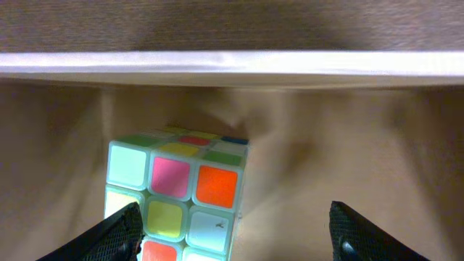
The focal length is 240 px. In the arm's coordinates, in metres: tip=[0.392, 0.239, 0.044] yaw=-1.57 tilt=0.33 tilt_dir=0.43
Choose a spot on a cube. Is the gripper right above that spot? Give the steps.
Cube: at (174, 199)
Going straight down, the gripper lands at: (230, 213)
Gap right in the image ~ -0.024 m
Gap up in the image ~ 0.005 m
Image right, in the arm's axes = (cos(yaw), sin(yaw)) = (cos(-1.57), sin(-1.57)) = (0.001, -1.000)
Image up, in the arm's axes = (-sin(yaw), cos(yaw)) = (1.000, 0.001)
Move = gap right * image right + gap up * image up = -0.024 * (0.001, -1.000) + 0.005 * (1.000, 0.001) = (0.005, 0.024) m
Target = tip + move = (0.392, 0.239) + (0.005, 0.024) = (0.397, 0.263) m
Distance to move = sqrt(0.005**2 + 0.024**2) = 0.025 m
Lined up (within 0.02 m)? 0.025 >= 0.02, so no
